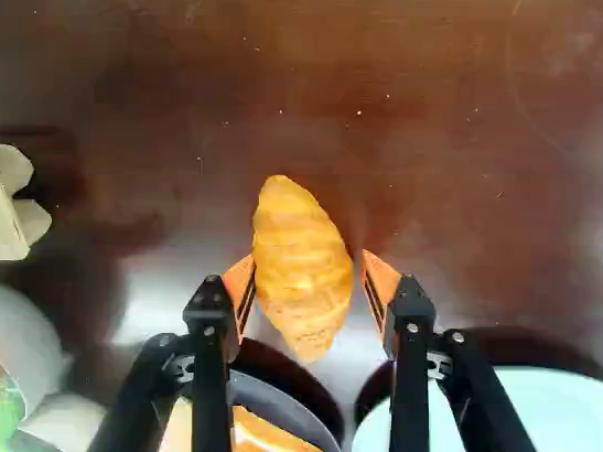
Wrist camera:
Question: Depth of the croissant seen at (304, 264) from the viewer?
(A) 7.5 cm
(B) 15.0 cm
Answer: B

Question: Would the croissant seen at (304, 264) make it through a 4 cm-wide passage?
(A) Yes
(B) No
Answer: B

